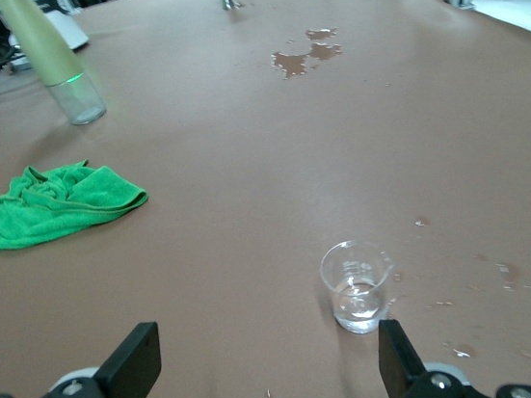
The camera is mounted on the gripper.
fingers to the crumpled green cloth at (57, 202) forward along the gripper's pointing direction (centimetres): 30.2
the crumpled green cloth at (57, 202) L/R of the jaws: left
